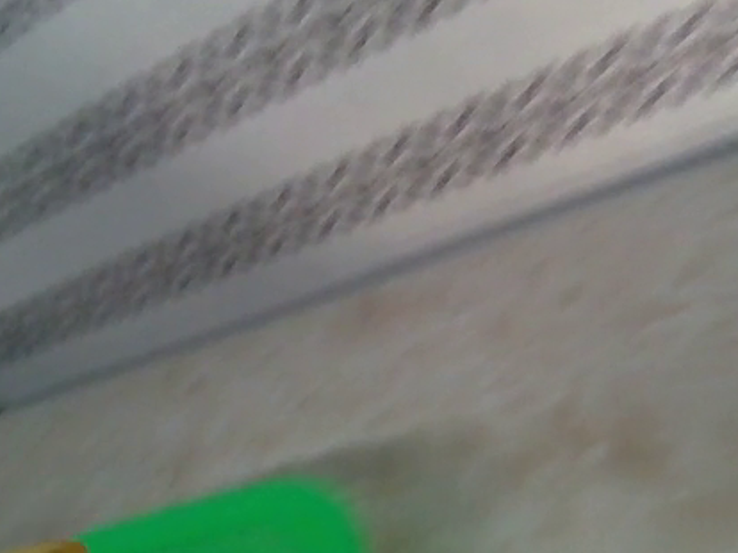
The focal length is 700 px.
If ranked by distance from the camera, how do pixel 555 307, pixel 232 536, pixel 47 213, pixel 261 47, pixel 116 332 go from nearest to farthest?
pixel 232 536 → pixel 555 307 → pixel 261 47 → pixel 47 213 → pixel 116 332

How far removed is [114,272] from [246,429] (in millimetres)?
250

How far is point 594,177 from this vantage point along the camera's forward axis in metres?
0.560

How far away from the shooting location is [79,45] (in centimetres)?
56.8

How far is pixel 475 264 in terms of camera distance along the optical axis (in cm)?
57.0

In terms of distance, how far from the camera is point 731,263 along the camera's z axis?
42.4cm

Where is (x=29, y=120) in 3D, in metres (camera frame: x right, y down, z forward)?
(-0.284, -0.131, 0.624)

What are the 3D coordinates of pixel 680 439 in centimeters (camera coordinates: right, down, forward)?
(16.8, 8.8, 36.1)

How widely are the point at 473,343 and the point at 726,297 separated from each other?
176 mm

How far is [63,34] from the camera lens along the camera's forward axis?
1.853 ft

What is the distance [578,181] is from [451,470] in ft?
0.877

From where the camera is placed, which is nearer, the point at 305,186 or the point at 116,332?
the point at 305,186

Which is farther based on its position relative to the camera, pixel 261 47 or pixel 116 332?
pixel 116 332

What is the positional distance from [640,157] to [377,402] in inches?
11.05

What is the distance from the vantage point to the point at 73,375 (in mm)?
856

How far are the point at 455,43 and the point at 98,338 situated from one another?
525mm

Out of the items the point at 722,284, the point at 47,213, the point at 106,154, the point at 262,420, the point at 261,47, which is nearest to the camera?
the point at 722,284

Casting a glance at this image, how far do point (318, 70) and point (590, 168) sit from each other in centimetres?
22.8

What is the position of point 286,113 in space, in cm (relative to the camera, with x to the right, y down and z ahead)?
(-6.5, -13.0, 57.6)

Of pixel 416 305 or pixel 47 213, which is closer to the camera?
pixel 416 305

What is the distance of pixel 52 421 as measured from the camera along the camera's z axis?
2.611 ft

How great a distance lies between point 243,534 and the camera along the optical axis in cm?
37.9

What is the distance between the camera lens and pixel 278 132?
1.936ft
